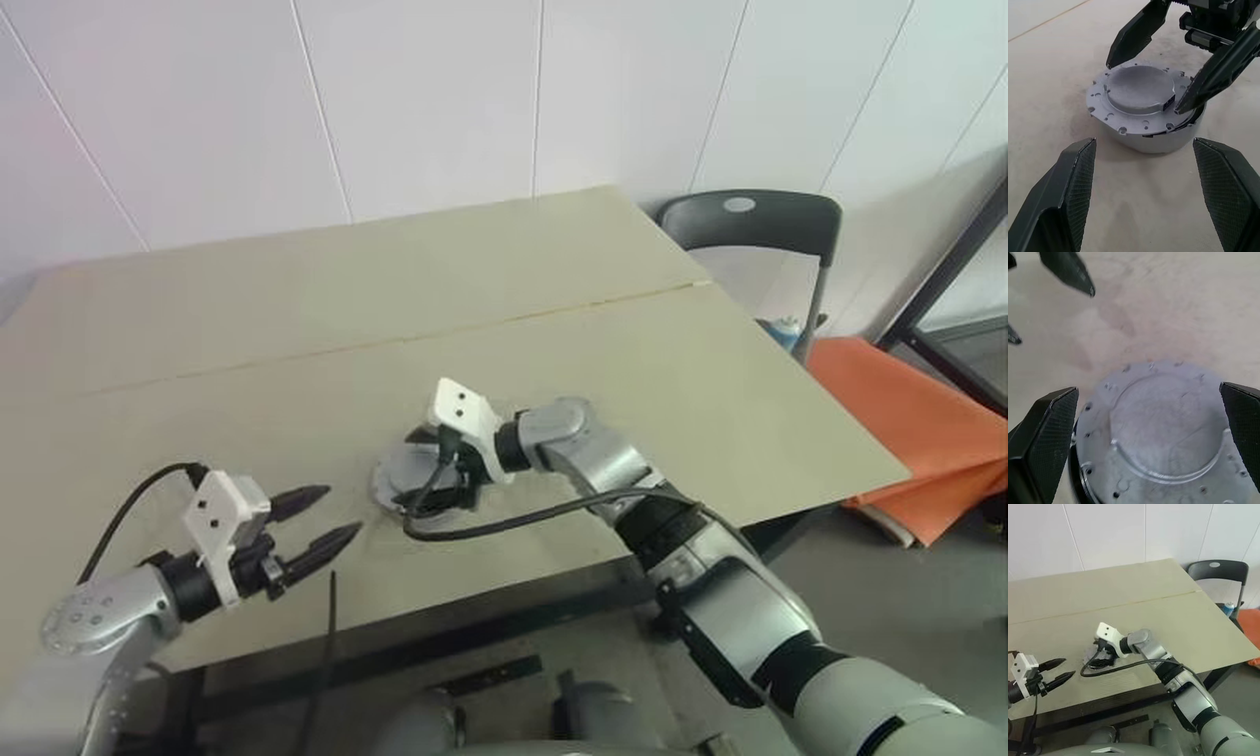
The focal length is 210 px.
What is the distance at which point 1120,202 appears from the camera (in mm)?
146

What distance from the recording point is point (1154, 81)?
0.175 metres

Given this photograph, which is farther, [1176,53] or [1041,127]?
[1176,53]

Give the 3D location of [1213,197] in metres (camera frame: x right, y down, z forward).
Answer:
(0.031, 0.028, 0.081)

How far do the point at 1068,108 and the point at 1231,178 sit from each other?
174mm

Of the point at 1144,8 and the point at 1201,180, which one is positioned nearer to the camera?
the point at 1201,180

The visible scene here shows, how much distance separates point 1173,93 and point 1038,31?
0.857ft

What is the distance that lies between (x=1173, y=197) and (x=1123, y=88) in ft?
0.302

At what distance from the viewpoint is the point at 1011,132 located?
189mm

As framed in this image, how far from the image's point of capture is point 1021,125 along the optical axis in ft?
0.635

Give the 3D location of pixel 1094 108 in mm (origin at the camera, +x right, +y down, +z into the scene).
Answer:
(-32, -14, 168)

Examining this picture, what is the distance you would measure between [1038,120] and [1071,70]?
8.0 cm

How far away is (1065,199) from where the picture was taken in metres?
0.059

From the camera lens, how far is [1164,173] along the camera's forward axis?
161mm

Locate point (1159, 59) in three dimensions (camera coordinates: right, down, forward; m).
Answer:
(0.031, -0.082, 0.255)

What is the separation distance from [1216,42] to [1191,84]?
0.051m

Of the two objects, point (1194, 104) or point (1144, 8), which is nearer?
point (1194, 104)

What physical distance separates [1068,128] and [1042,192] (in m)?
0.136

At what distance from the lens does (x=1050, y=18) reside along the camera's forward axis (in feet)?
1.114

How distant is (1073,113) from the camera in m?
0.204

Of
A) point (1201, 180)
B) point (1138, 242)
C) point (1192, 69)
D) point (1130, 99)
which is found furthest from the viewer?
point (1192, 69)

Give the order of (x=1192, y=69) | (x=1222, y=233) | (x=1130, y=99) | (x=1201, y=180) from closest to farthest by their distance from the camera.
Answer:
1. (x=1222, y=233)
2. (x=1201, y=180)
3. (x=1130, y=99)
4. (x=1192, y=69)

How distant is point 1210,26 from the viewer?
0.525ft
